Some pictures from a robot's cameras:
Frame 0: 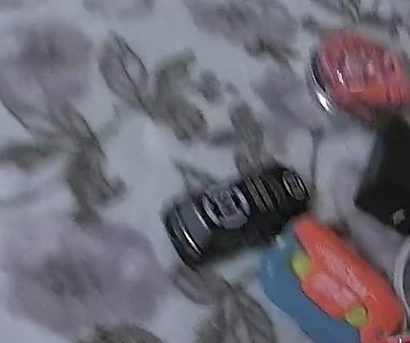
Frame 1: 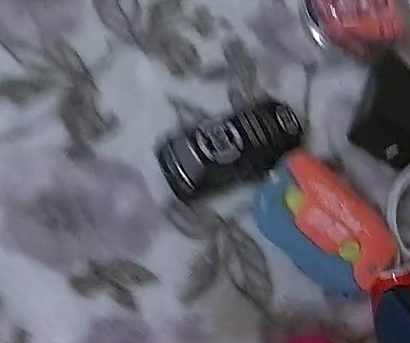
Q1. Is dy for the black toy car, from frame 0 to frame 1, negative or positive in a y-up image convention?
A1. positive

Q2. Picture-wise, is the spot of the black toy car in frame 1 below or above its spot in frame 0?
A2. above

